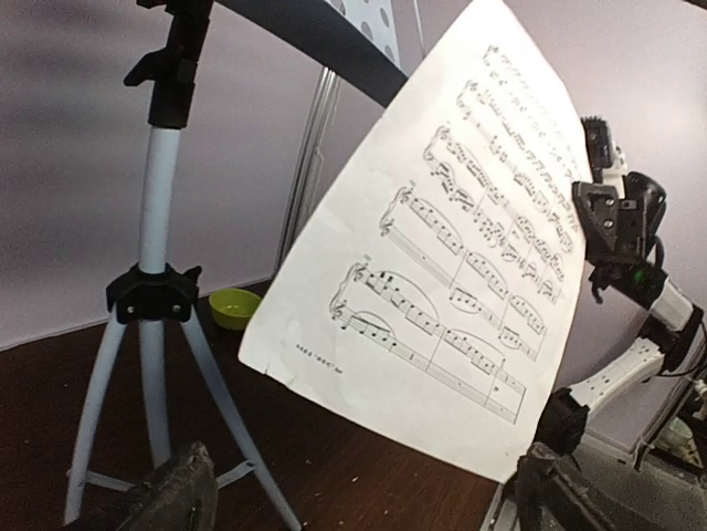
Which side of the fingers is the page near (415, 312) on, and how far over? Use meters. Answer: Should be 0.024 meters to the right.
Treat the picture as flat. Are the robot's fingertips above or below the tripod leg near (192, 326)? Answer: The robot's fingertips appear below the tripod leg near (192, 326) in the picture.
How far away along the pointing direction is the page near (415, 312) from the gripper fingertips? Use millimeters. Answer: About 93 millimeters.
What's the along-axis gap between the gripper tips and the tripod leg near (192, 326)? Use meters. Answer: Close to 0.133 meters.
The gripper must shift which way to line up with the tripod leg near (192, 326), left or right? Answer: I'd say left.
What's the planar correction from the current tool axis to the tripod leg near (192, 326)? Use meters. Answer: Move 0.117 meters to the left and 0.039 meters down.
